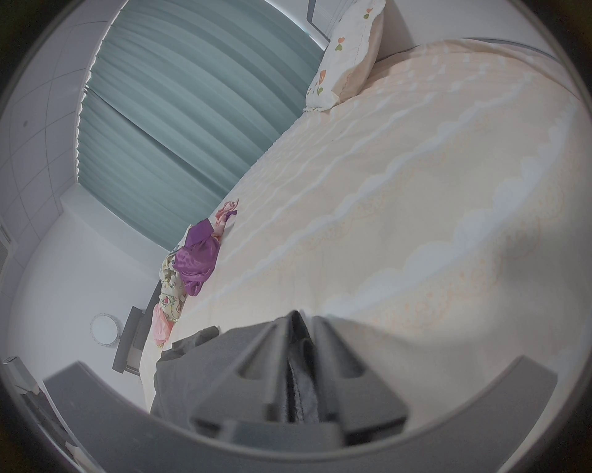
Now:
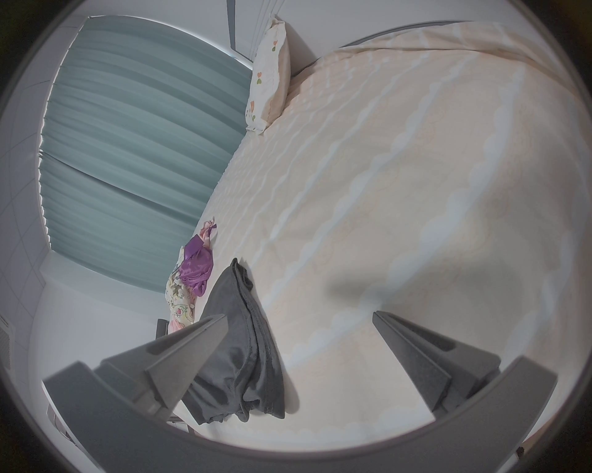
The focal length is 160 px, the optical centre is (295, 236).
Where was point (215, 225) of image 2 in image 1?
[235, 212]
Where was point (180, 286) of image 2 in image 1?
[174, 273]
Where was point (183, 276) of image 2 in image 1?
[177, 266]
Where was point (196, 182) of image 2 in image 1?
[235, 155]
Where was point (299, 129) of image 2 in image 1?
[403, 110]
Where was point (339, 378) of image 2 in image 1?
out of view
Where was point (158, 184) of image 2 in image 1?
[195, 147]
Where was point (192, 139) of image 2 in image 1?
[242, 109]
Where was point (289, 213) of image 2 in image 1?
[393, 290]
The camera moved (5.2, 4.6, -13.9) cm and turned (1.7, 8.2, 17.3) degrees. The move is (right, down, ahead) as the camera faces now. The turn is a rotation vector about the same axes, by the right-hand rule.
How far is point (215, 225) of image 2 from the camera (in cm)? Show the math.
Same point in image 1: (235, 212)
Lens distortion: too large to triangulate
Depth by eye ≈ 56.1 cm
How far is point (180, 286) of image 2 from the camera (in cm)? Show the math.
Same point in image 1: (174, 273)
Lens distortion: too large to triangulate
Depth by eye ≈ 47.6 cm
